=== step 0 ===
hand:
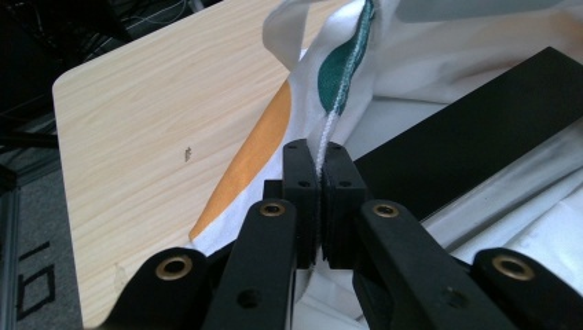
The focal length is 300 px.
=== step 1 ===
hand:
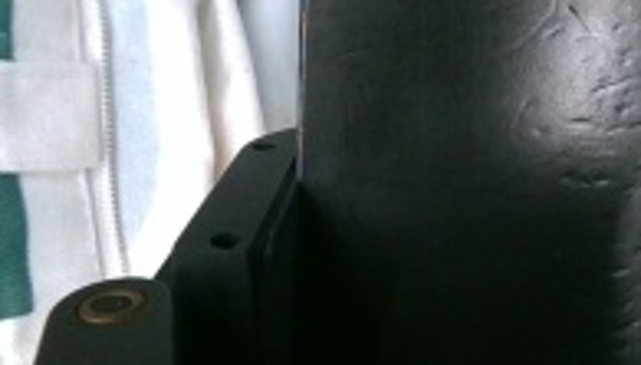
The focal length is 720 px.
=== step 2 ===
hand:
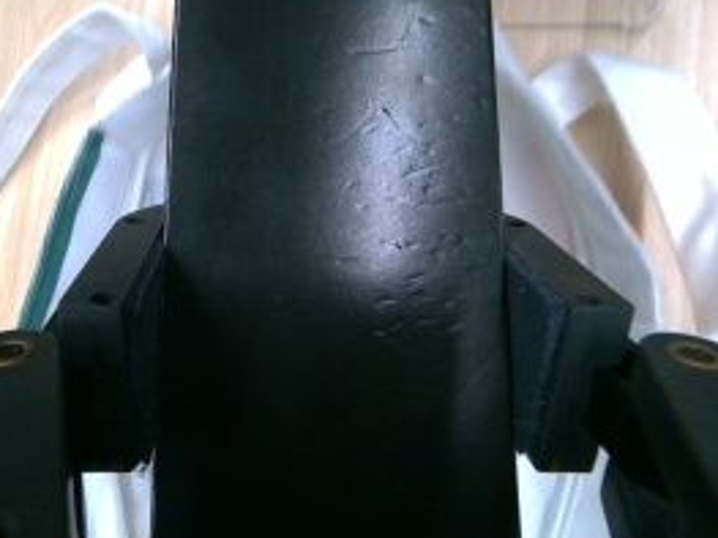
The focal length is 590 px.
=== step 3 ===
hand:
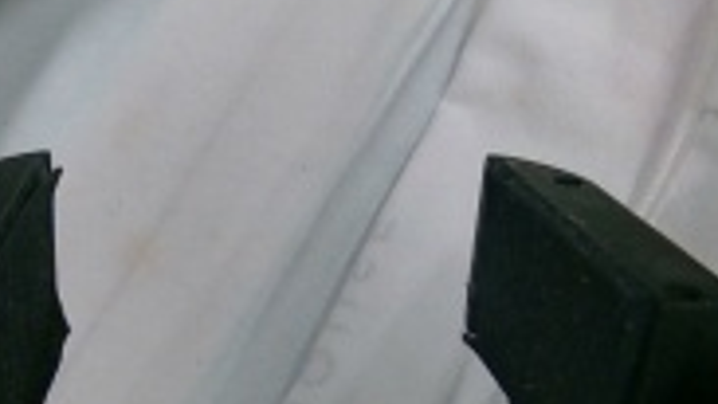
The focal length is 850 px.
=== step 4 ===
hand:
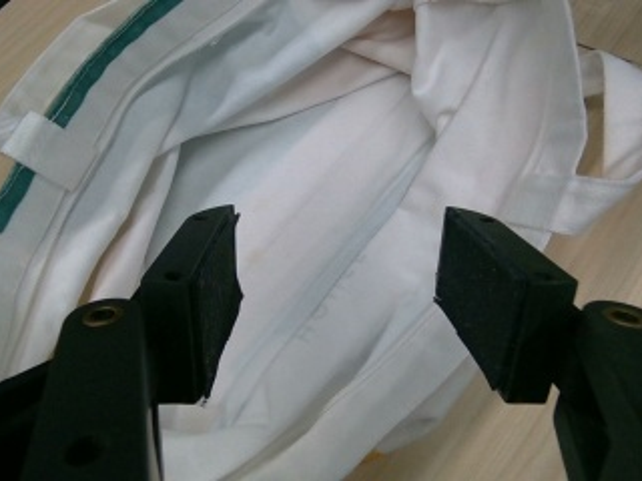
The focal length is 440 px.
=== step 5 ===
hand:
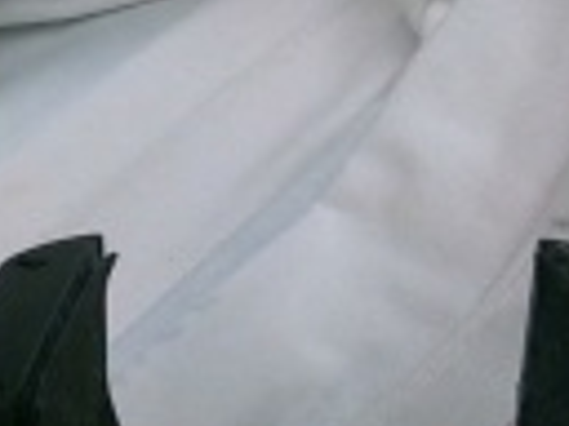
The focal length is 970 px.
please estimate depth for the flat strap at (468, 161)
199 millimeters

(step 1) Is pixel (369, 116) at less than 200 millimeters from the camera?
Yes

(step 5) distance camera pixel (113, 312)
215 millimeters

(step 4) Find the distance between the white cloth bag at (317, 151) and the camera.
264 millimeters

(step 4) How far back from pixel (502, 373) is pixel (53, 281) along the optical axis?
118 millimeters

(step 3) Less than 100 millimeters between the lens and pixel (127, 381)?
No

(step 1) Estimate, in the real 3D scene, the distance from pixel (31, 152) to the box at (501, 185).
116 millimeters

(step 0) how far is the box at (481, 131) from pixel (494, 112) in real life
17 millimeters

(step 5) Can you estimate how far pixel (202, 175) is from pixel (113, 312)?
41 millimeters

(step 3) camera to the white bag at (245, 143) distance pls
217 millimeters

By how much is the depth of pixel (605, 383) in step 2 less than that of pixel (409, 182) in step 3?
113 millimeters

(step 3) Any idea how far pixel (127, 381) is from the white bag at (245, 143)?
67 millimeters

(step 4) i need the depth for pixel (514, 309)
80 millimeters

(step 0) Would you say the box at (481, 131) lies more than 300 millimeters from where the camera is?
No

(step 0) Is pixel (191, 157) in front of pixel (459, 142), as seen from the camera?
No

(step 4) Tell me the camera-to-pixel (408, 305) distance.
201 millimeters

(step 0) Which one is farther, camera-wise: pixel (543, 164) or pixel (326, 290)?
Pixel (543, 164)

